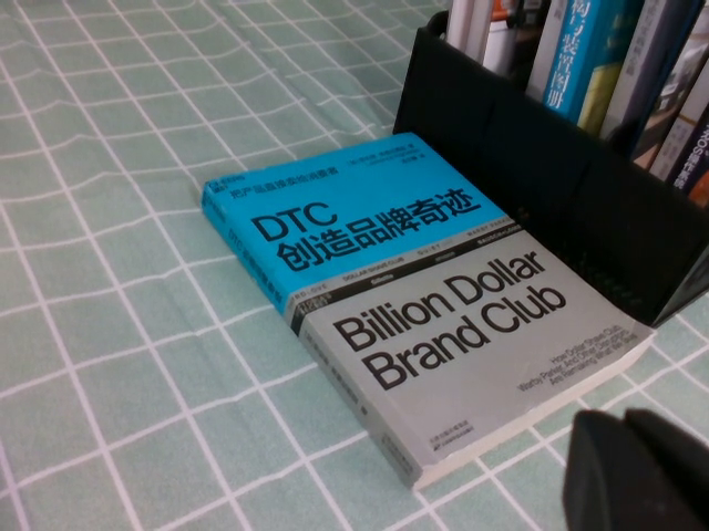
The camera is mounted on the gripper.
I need the actual distance from point x=261, y=176 to point x=177, y=268, not the on-screen one. I need it in inches. Round it.

4 inches

I need the actual distance from point x=252, y=112 to point x=462, y=363, not the on-screen one. I need it in inches. Round it.

12 inches

I need the actual distance from point x=222, y=263 to point x=83, y=169, not the on-screen one. I need it in inches. Round it.

5 inches

